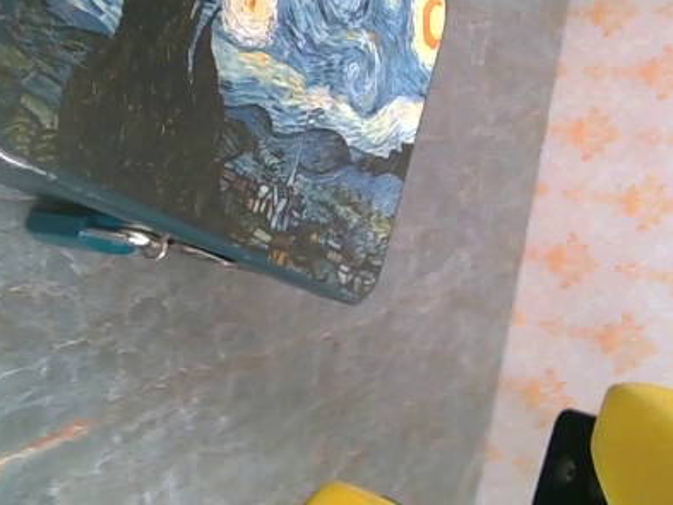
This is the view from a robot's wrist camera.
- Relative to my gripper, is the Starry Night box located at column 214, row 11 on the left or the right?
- Left
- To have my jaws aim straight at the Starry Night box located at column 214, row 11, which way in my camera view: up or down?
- Up
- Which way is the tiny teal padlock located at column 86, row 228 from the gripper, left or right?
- Left
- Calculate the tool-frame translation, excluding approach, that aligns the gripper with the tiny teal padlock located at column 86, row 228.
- Left by 5.3 cm, down by 3.1 cm
